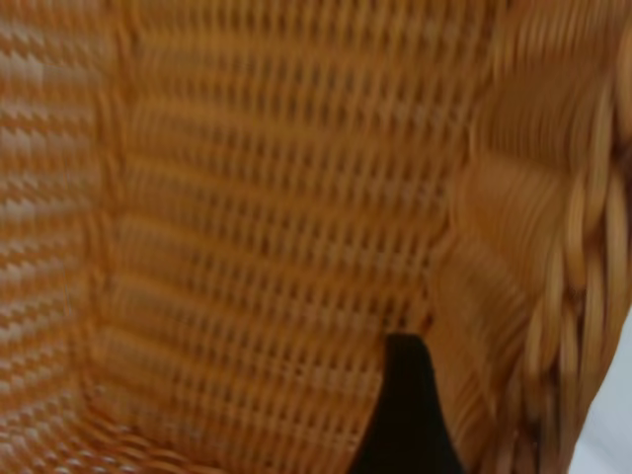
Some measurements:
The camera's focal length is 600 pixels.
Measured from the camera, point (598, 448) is 25.4 cm away.
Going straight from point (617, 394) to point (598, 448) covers 2.5 cm.
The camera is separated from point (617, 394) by 24.8 cm.
